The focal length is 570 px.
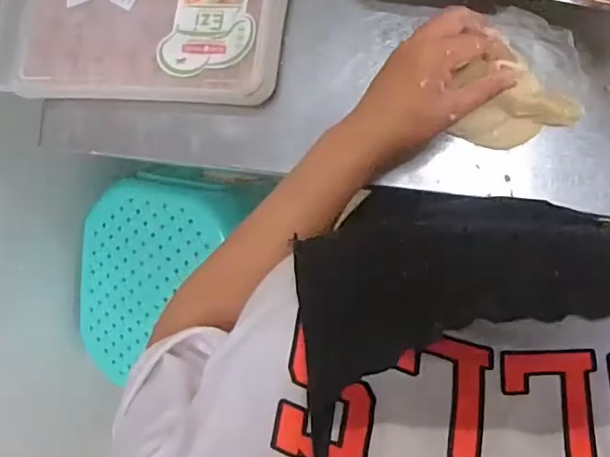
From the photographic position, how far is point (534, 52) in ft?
1.53

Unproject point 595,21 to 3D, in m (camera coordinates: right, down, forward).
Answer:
(0.259, -0.195, 0.451)

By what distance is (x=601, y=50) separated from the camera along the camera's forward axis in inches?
18.00

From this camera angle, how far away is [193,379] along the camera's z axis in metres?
0.28

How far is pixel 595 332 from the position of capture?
229mm

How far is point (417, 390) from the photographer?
22.7cm

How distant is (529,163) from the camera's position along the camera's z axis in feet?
1.58

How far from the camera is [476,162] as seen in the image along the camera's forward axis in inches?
19.29

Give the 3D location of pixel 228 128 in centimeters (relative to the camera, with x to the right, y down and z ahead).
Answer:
(-7.6, -9.4, 54.1)

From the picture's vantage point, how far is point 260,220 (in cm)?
41.1

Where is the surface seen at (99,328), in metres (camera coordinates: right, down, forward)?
(-0.333, 0.153, 0.855)

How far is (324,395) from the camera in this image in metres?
0.22

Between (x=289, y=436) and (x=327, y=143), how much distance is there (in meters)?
0.24
